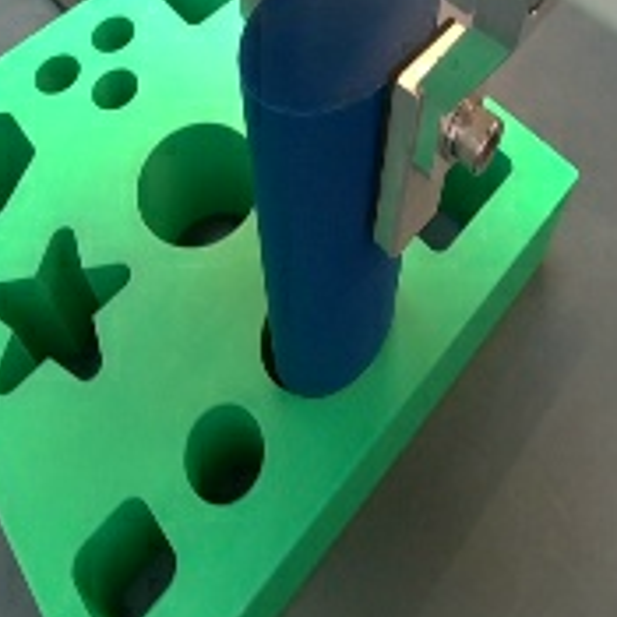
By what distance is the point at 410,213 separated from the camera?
4.98 inches

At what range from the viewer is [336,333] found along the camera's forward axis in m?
0.161

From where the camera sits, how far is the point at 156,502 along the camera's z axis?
0.587 ft

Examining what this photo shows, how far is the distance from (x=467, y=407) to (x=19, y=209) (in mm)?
200

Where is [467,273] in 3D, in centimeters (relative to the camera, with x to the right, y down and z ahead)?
(6.1, -1.0, 21.1)

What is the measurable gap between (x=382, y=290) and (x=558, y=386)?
12.7cm

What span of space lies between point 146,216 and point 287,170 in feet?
0.454

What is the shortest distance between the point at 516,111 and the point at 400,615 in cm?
21.7

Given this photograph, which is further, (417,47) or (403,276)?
(403,276)

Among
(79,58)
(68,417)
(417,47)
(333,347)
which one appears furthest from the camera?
(79,58)

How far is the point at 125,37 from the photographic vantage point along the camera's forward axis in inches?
11.12

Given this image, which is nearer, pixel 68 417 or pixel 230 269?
pixel 68 417

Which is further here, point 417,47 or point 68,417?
point 68,417

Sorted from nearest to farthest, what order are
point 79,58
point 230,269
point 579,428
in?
1. point 230,269
2. point 579,428
3. point 79,58

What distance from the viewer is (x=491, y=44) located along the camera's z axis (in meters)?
0.104

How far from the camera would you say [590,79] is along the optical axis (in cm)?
32.2

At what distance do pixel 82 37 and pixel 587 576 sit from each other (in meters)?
0.289

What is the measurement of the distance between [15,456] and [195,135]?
124 mm

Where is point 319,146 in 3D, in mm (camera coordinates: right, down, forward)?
(2, -25, 114)

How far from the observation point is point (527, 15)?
95 millimetres

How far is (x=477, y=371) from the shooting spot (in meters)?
0.249

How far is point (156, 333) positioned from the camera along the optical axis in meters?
0.203

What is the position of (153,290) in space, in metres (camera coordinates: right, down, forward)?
(-0.059, -0.005, 0.211)
